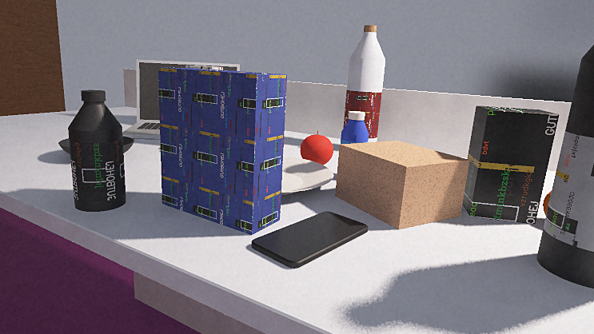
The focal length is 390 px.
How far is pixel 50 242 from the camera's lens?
2.379 meters

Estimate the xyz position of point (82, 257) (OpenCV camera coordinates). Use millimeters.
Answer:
(-1246, 527, 2228)

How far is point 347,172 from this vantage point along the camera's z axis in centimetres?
62.2

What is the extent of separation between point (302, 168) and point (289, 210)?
19.9 centimetres

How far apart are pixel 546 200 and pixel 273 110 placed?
425mm

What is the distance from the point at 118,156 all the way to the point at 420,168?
0.415 m

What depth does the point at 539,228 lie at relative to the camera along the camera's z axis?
0.571 meters

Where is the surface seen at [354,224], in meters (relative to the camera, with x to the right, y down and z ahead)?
(0.077, 0.076, 0.525)

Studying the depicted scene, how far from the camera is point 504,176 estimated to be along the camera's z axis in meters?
0.577

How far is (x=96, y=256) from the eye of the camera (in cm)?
225.6

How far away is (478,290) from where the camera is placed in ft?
1.313

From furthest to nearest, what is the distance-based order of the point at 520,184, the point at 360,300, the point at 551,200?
the point at 520,184 > the point at 551,200 > the point at 360,300

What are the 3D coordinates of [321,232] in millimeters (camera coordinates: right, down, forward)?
(31, 82, 493)

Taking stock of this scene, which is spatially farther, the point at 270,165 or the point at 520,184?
the point at 520,184

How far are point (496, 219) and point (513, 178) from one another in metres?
0.066

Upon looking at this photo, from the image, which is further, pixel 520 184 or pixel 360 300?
pixel 520 184

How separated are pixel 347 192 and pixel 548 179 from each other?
0.504 meters

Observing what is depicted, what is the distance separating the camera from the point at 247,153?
1.537ft

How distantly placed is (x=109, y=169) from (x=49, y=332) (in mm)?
1517

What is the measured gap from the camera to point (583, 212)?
412mm

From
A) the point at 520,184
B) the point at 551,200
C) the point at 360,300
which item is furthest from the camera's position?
the point at 520,184

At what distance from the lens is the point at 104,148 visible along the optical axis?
51.6cm
